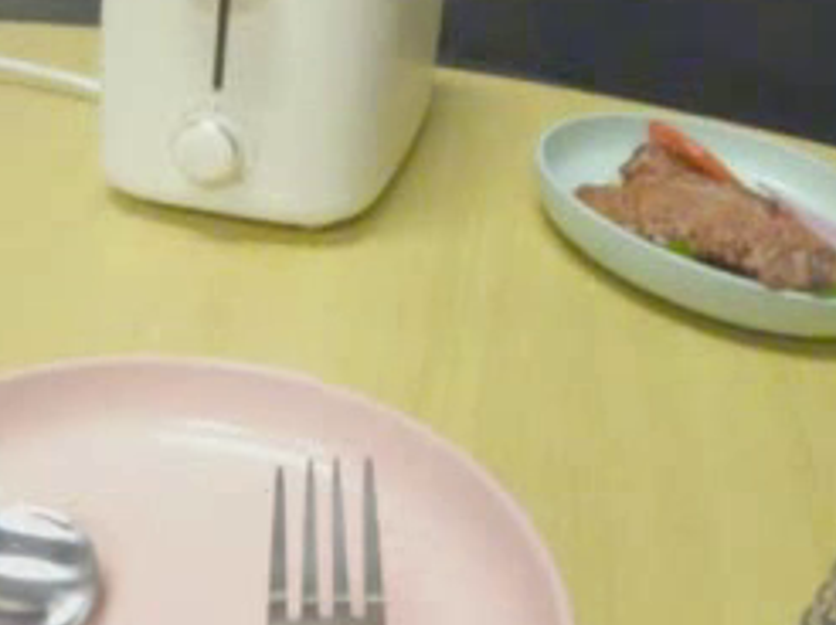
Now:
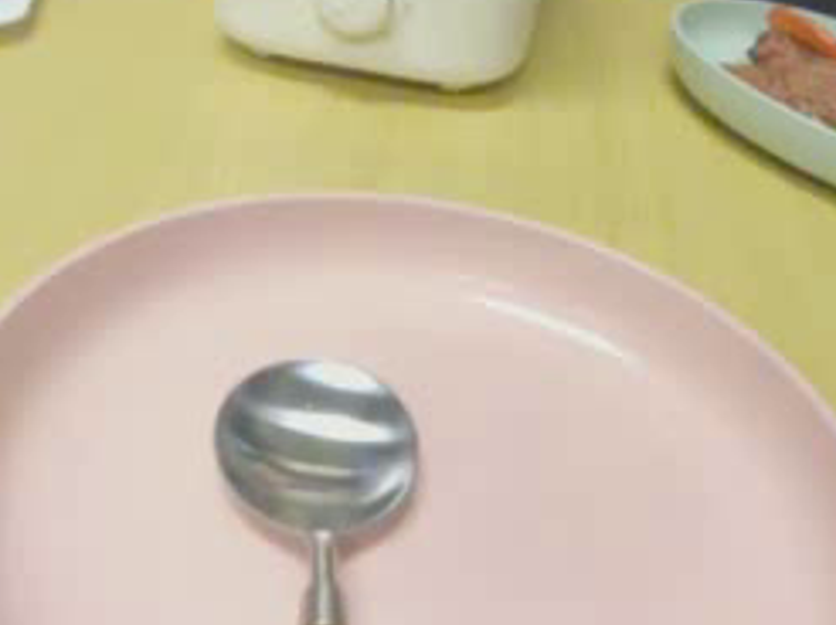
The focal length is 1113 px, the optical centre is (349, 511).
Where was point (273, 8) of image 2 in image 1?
[140, 156]
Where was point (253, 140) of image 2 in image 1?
[123, 281]
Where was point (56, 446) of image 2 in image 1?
out of view
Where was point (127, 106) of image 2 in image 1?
[6, 254]
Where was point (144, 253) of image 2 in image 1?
out of view
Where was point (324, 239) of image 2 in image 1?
[125, 391]
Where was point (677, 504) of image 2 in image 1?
out of view
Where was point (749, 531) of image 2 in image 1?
out of view
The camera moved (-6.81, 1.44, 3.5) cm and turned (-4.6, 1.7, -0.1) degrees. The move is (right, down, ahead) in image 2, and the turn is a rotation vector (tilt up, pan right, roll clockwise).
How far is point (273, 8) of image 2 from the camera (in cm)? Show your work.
Same point in image 1: (140, 156)
Lens distortion: too large to triangulate
Estimated depth ≈ 36.7 cm
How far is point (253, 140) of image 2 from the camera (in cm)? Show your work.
Same point in image 1: (123, 281)
Lens distortion: too large to triangulate
Estimated depth ≈ 35.3 cm
